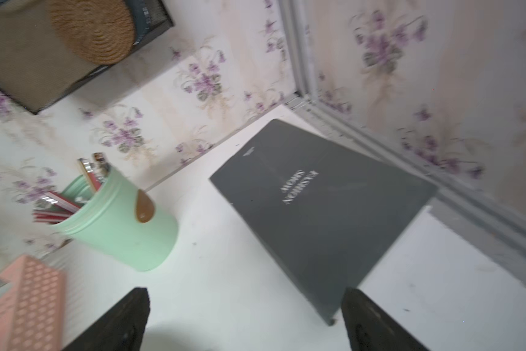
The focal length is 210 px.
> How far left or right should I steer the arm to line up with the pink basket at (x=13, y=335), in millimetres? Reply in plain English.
The lateral shift required before the jaws line up with the pink basket at (x=13, y=335) is 325 millimetres to the left.
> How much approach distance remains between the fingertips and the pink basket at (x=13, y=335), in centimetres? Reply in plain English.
In the gripper's forward direction, the gap from the tips to the pink basket at (x=13, y=335) measures 10.4 centimetres.
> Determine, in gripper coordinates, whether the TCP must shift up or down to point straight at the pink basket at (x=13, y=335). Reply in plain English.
In the gripper's own frame, the vertical direction toward the pink basket at (x=13, y=335) is down.
